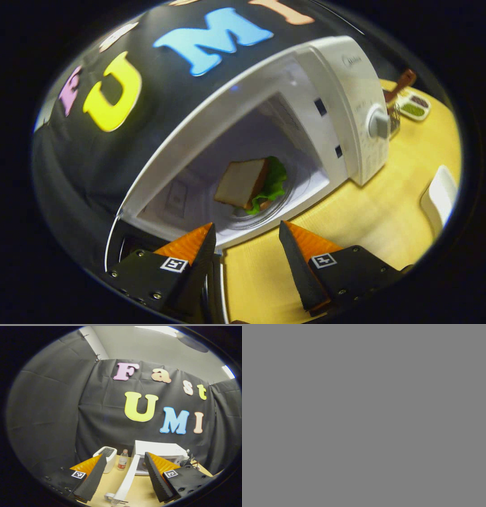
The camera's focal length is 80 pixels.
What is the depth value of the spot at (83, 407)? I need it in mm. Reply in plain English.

It's about 810 mm away.

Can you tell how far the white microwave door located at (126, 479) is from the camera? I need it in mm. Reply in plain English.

I'd estimate 212 mm.

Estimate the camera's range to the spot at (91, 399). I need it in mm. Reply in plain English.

Roughly 825 mm from the viewpoint.

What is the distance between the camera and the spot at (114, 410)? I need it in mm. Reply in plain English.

The spot at (114, 410) sits about 812 mm away.

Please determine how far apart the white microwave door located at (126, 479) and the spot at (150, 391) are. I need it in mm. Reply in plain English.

Close to 883 mm.

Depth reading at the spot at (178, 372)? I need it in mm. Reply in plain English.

Depth: 703 mm.

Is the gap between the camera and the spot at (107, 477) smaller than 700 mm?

Yep.

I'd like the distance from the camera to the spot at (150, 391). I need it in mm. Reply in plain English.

Depth: 804 mm.

